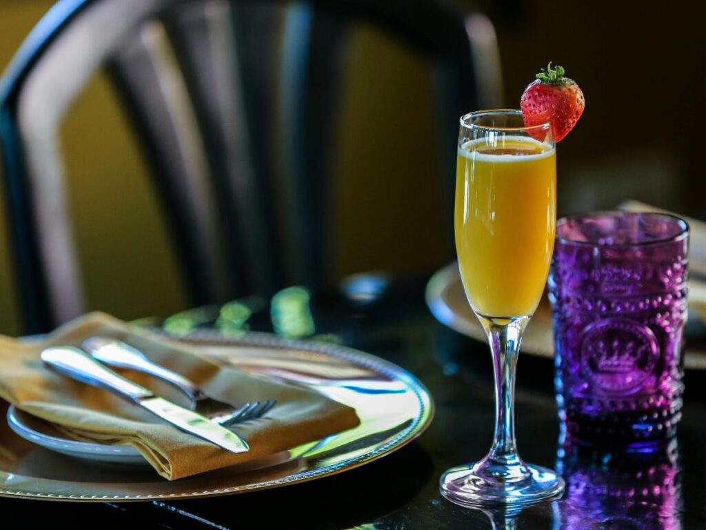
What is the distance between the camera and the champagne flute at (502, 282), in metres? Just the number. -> 0.87
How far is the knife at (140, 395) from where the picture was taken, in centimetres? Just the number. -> 92
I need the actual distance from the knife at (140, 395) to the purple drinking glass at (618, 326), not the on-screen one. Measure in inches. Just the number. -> 10
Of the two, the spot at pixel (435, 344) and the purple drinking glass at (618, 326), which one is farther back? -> spot at pixel (435, 344)
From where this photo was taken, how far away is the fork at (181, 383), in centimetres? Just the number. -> 95
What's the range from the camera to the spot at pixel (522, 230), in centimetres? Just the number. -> 86
